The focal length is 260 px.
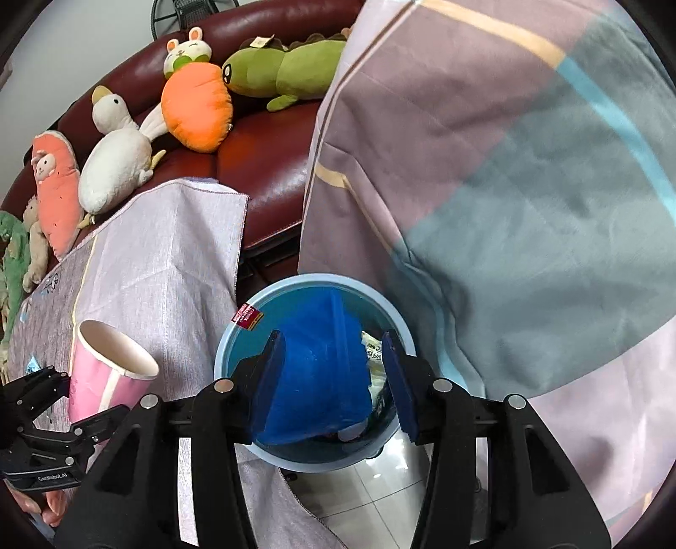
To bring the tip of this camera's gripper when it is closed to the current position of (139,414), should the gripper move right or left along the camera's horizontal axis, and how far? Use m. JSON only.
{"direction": "left", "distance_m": 0.062}

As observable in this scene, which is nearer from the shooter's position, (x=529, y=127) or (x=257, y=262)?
(x=529, y=127)

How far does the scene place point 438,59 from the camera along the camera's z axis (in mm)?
121

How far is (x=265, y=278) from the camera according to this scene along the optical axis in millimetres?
647

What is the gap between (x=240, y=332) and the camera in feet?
1.02

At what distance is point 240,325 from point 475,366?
0.27 m

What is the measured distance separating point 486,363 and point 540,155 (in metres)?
0.14

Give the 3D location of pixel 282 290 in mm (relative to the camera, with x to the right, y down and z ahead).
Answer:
(-65, 23, 326)

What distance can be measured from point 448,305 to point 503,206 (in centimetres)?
8.0

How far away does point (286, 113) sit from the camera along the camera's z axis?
61.0cm

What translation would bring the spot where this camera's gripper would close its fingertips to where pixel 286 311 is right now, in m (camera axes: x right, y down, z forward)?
(-0.066, 0.018, 0.224)

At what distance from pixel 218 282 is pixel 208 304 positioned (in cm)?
5.5

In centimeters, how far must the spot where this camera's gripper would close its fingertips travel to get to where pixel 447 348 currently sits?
9.8

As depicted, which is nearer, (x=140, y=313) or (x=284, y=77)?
(x=140, y=313)

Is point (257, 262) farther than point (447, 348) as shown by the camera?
Yes

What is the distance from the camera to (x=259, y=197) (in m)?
0.47

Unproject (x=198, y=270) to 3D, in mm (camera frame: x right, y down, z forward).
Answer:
(-196, -3, 340)

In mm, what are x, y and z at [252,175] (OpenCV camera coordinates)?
(-171, -203, 499)

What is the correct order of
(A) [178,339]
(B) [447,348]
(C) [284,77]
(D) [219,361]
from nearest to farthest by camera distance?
(B) [447,348]
(A) [178,339]
(D) [219,361]
(C) [284,77]

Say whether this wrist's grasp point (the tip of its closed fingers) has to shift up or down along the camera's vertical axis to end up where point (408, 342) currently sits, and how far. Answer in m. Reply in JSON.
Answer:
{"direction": "down", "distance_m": 0.037}

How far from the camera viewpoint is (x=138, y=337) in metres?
0.24

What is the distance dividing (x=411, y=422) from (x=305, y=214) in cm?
27.7

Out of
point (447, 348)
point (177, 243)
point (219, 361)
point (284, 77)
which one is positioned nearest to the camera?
point (447, 348)

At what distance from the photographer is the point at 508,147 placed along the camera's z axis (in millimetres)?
119

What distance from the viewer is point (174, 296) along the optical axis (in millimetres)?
276

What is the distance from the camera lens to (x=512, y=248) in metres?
0.13

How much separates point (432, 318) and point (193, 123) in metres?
0.78
